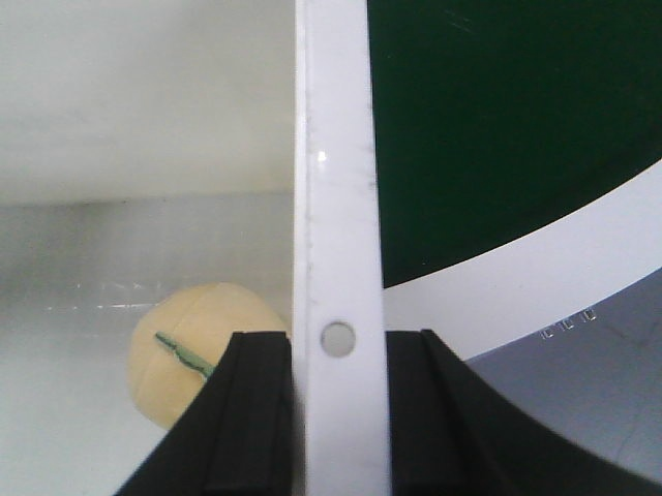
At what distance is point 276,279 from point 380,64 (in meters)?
0.274

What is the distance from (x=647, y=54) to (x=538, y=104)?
0.113 m

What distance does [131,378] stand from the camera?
265 millimetres

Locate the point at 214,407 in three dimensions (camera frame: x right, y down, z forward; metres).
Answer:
(-0.019, 0.030, 0.087)

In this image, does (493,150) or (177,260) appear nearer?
(177,260)

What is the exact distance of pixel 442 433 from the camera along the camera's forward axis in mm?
80

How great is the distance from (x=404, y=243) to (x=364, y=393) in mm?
336

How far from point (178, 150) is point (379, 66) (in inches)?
10.39

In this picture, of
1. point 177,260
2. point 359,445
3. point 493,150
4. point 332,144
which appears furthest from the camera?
point 493,150

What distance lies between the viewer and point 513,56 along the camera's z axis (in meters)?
0.500

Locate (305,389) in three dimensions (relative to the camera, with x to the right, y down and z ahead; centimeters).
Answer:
(-0.4, 2.6, 8.6)

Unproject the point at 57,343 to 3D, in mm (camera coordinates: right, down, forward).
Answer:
(-184, 76, 348)

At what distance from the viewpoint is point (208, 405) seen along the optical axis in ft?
0.287

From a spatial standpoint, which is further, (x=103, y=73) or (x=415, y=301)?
(x=415, y=301)

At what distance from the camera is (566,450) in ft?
0.231

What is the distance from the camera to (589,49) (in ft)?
1.608

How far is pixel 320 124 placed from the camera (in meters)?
0.111

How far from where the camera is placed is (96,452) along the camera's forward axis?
0.310 m

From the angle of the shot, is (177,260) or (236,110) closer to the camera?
(236,110)

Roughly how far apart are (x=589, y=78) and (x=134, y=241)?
42.0 centimetres

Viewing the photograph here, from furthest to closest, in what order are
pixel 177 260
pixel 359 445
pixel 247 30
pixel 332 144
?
pixel 177 260
pixel 247 30
pixel 332 144
pixel 359 445

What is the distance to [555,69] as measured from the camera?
0.486m
